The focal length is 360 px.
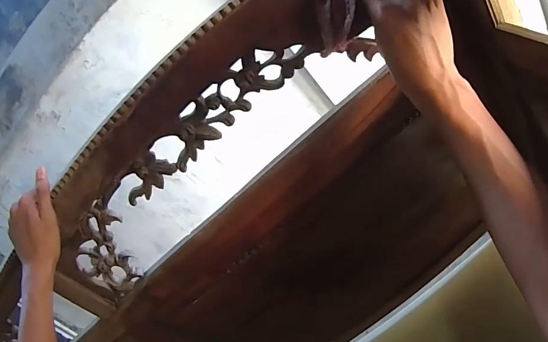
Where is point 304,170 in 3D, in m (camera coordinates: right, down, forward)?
(0.041, -0.001, 0.481)

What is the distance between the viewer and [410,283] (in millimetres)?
681

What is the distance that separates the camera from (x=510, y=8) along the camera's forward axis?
42.8cm

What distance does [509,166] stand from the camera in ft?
0.843

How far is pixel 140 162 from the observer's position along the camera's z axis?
0.423 m

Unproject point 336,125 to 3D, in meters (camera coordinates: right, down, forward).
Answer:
(0.079, -0.058, 0.456)

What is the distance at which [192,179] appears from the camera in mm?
1936

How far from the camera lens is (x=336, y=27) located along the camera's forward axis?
336 millimetres

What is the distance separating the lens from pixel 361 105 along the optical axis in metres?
0.450

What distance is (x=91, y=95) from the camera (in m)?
1.603

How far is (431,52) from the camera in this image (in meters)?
0.298

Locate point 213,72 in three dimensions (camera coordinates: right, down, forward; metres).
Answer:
(-0.070, -0.105, 0.387)
